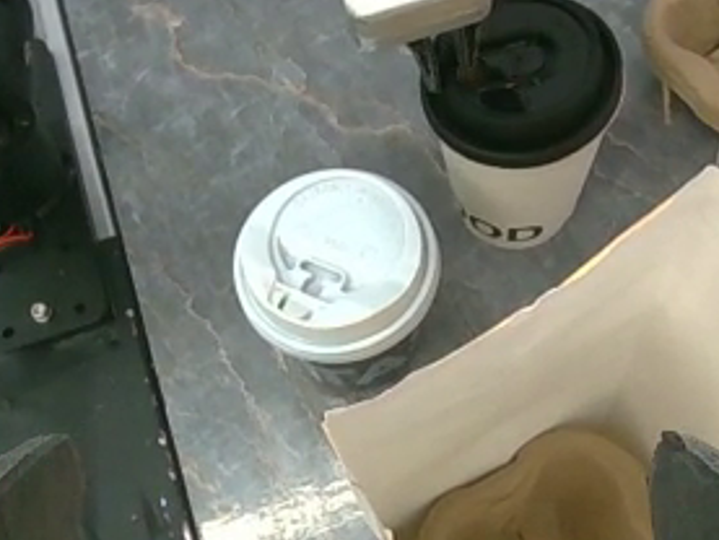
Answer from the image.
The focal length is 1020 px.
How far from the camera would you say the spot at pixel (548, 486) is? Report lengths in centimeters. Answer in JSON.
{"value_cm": 39.2}
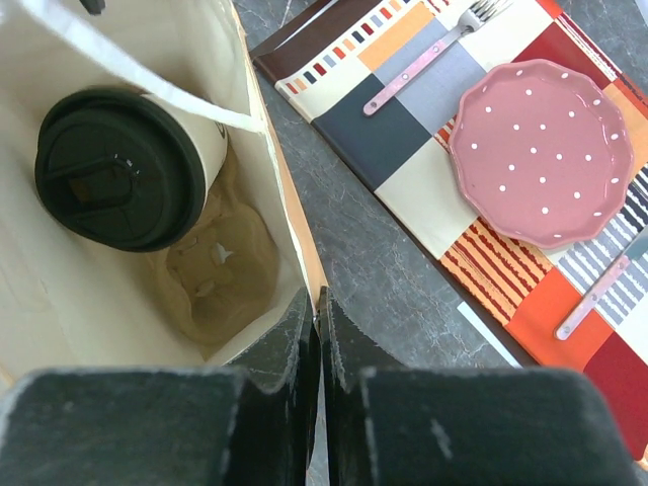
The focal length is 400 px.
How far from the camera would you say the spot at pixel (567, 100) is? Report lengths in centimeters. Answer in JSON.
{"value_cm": 41.8}
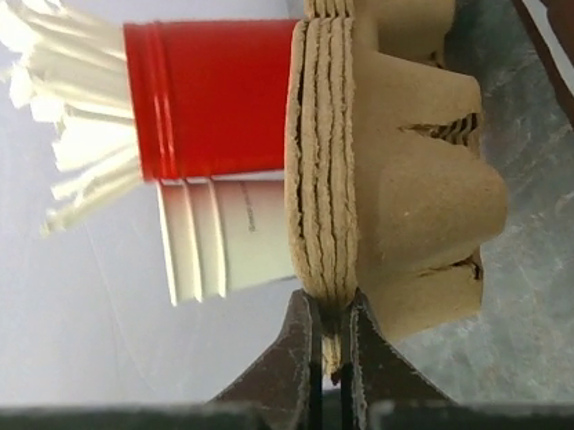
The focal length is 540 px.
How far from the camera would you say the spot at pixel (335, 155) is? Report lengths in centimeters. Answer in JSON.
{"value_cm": 12.5}
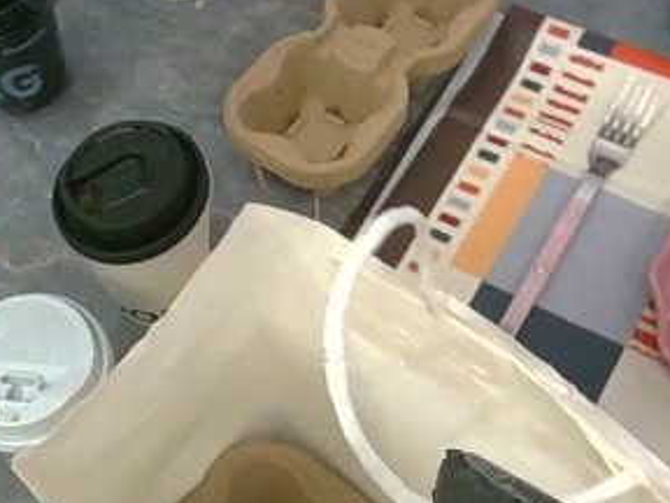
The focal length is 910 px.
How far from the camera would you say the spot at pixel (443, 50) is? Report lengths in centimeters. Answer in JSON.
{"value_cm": 62.2}
